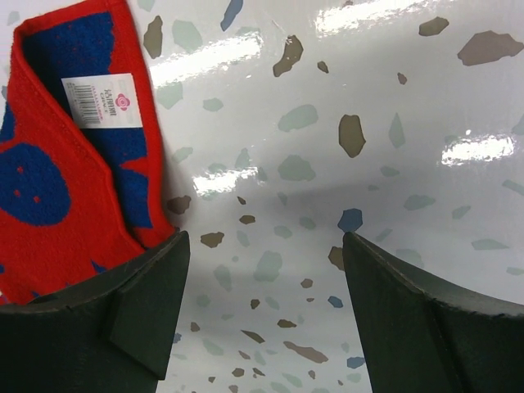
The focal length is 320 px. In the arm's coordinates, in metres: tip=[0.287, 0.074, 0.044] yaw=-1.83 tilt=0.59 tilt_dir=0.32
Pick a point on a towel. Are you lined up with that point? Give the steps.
Towel: pixel (80, 139)
Where the gripper would land: (289, 209)
Offset right in the picture ≈ -0.126 m
Offset up in the picture ≈ 0.035 m
Picture right, in the arm's axes = (cos(yaw), sin(yaw)) = (cos(-1.83), sin(-1.83)) = (-0.256, -0.967)
Picture up, in the arm's axes = (-sin(yaw), cos(yaw)) = (0.967, -0.256)
Move = offset right × picture right + offset up × picture up = -0.126 × (-0.256, -0.967) + 0.035 × (0.967, -0.256) = (0.066, 0.113) m
Target = tip + move = (0.287, 0.074) + (0.066, 0.113) = (0.353, 0.187) m
Length of the move = √(0.066² + 0.113²) = 0.131 m
Lined up (within 0.02 m)? 0.131 ≥ 0.02, so no
